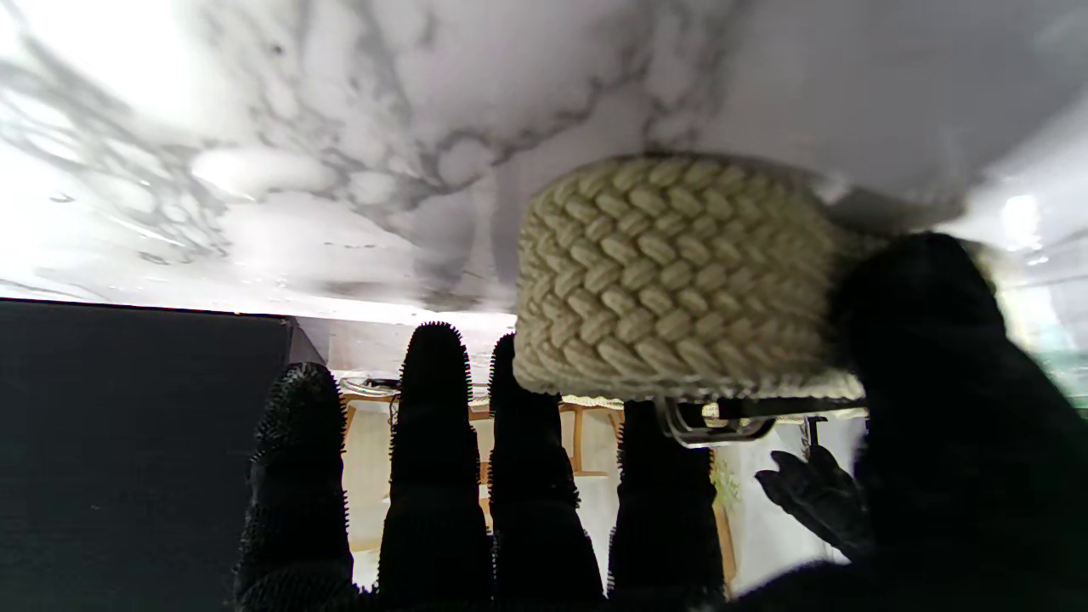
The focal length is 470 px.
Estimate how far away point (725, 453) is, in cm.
112.1
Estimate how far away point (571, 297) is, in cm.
6.5
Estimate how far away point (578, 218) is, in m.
0.065
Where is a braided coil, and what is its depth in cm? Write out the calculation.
Pixel: (685, 256)
Edges: (695, 397), (702, 156)
Size in pixels = √((702 - 695)² + (397 - 156)²) = 241 px
Actual size ≈ 3.2 cm
Distance from the camera = focal length · actual size / size in pixels = 470 · 3.2 / 241 = 6.2 cm
